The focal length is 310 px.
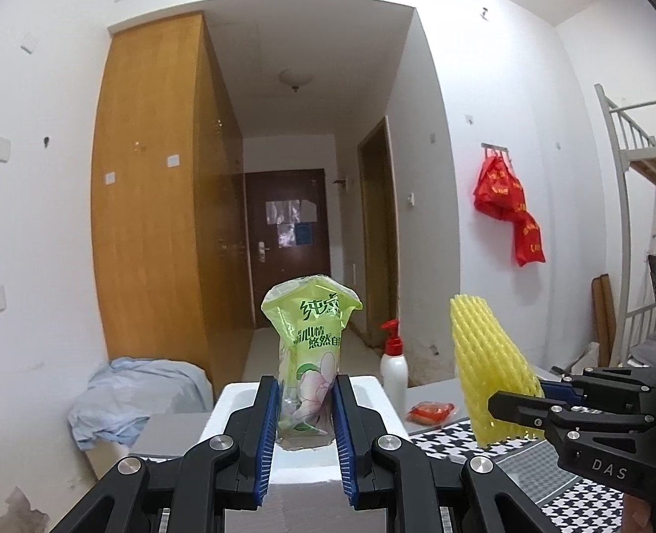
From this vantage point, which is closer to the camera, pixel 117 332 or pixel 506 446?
pixel 506 446

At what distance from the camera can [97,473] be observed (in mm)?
790

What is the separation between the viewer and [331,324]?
0.120 meters

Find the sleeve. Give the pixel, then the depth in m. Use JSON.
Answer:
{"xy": [485, 366], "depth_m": 0.169}

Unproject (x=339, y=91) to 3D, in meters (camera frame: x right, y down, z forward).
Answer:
(0.141, -1.718, 2.641)

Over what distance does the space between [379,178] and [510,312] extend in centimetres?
177.3

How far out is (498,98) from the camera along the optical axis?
56.32 inches

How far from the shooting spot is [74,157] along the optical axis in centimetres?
102.0

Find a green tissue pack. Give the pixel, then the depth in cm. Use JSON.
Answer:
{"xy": [309, 352], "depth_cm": 11.2}

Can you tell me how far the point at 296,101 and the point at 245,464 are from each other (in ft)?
10.800

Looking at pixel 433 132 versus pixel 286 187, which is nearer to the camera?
pixel 433 132

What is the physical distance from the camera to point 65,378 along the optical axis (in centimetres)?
85.8

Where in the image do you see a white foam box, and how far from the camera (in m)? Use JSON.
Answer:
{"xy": [302, 480], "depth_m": 0.170}

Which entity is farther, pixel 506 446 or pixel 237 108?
pixel 237 108

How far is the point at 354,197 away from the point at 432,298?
178.6 centimetres

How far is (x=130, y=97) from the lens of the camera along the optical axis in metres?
1.197

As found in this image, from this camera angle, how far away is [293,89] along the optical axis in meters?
2.566

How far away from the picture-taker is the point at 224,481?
0.060 metres

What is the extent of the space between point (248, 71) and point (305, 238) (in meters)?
2.261

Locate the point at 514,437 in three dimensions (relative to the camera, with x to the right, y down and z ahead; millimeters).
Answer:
(122, 103, 146)
